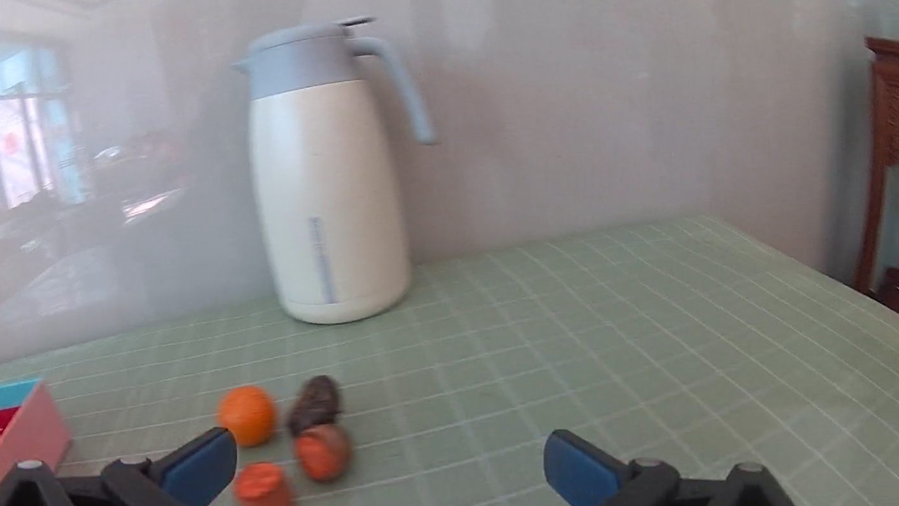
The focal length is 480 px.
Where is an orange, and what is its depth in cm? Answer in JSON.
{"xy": [248, 412], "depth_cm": 28.2}
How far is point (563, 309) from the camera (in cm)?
39.6
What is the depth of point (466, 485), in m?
0.24
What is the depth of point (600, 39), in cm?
47.0
